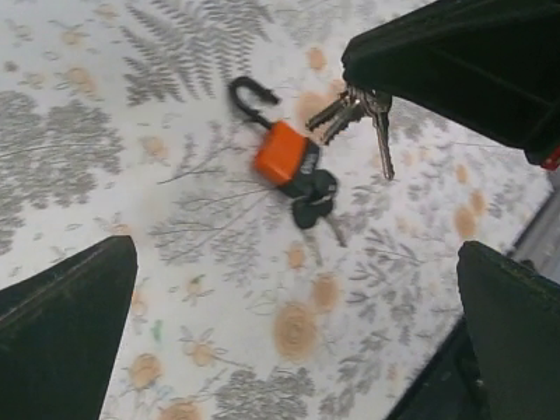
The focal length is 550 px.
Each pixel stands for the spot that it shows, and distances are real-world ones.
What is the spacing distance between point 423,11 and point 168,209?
0.674 feet

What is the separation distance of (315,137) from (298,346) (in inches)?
6.43

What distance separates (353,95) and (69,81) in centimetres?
18.3

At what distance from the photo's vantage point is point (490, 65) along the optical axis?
0.663ft

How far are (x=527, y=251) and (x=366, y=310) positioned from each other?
0.995ft

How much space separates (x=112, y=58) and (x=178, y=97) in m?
0.049

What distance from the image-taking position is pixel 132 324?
0.321 metres

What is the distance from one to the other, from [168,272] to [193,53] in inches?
6.04

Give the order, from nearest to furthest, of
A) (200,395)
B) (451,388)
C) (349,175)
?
(200,395) < (349,175) < (451,388)

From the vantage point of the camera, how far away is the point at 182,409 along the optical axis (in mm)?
332

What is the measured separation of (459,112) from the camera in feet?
0.721

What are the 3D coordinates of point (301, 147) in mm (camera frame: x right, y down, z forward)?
(16, -46, 403)

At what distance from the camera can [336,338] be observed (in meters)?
0.423

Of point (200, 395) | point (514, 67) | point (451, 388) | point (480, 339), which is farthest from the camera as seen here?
point (451, 388)

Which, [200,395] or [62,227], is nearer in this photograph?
[62,227]

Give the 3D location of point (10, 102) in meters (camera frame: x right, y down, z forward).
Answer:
(-0.146, -0.058, 0.298)

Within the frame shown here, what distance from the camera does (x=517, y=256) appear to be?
634mm

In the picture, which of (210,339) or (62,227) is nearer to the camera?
(62,227)

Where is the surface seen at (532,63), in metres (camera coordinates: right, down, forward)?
(0.094, -0.054, 0.198)

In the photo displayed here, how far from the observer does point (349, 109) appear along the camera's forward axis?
230mm

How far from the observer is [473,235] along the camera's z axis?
0.577 m

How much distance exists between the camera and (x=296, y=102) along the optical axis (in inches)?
17.28

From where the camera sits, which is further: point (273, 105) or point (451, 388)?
point (451, 388)
